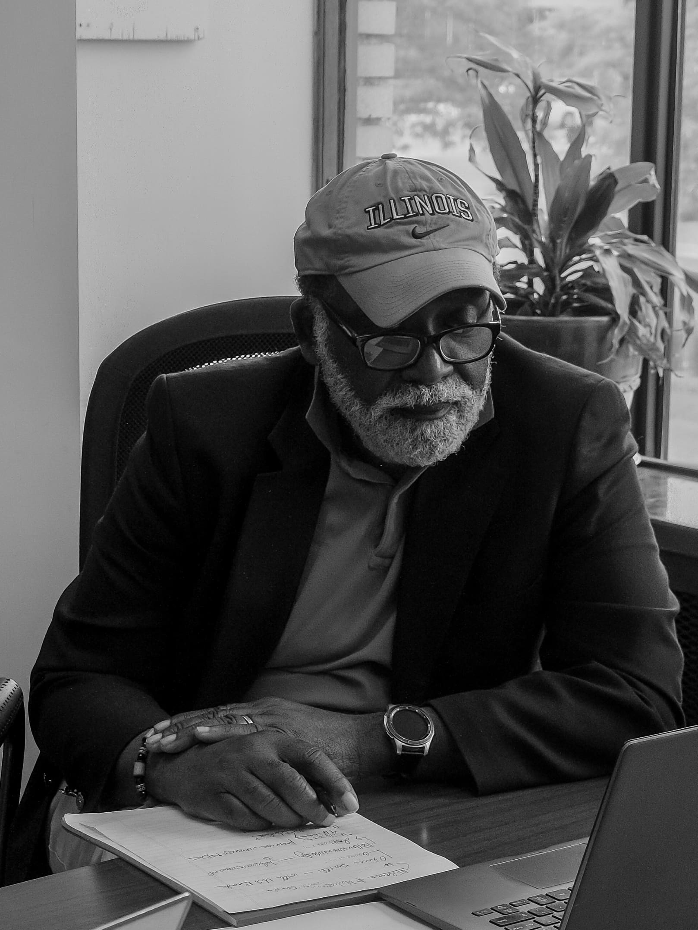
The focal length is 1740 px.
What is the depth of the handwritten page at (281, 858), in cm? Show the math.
Edges: (109, 851), (450, 861)
Real size: about 28.7 cm
Apparent size = sqrt((450 - 109)^2 + (861 - 851)^2) = 341 px
Depth = focal length * real size / apparent size = 1740 * 28.7 / 341 = 146.4 cm
